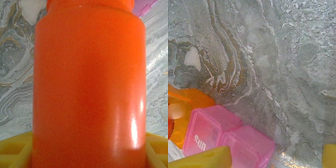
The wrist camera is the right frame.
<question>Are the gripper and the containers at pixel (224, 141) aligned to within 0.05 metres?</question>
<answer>Yep</answer>
